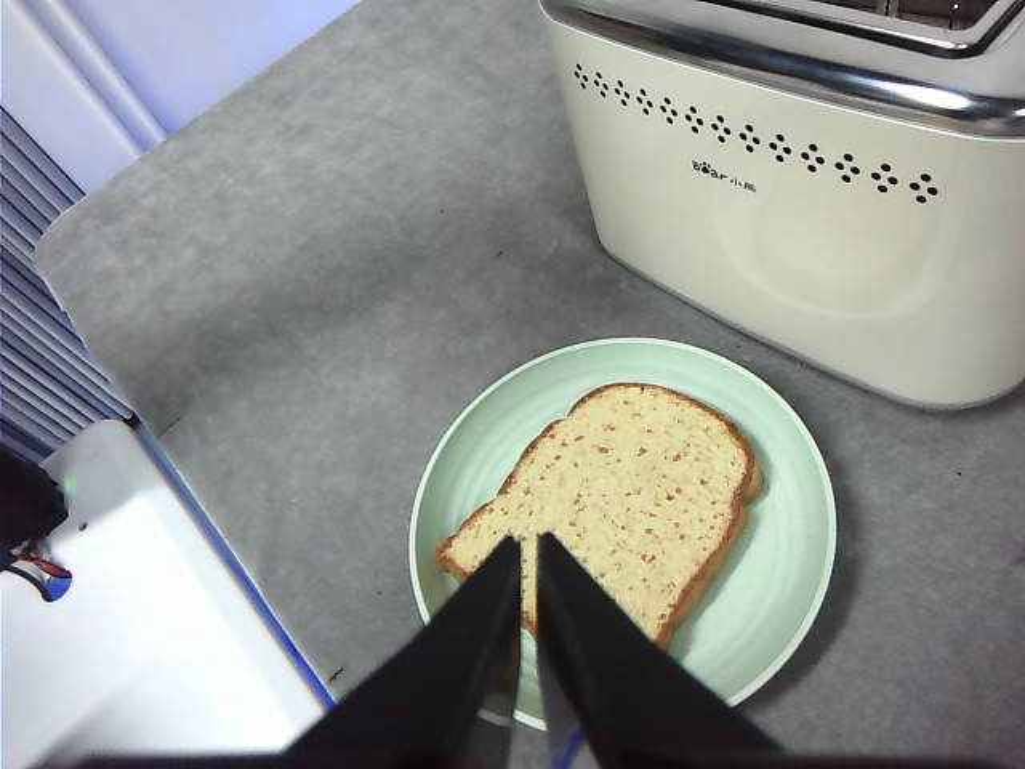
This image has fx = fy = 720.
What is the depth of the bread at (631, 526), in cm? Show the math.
Real span ~ 11.3 cm
Edges: (525, 450), (708, 582)
Apparent span = sqrt((708 - 525)**2 + (582 - 450)**2) = 226 px
Distance = focal length * real span / apparent span = 720 * 11.3 / 226 = 36.0 cm
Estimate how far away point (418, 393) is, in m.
0.447
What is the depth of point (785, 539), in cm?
33.2
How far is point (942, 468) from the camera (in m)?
0.336
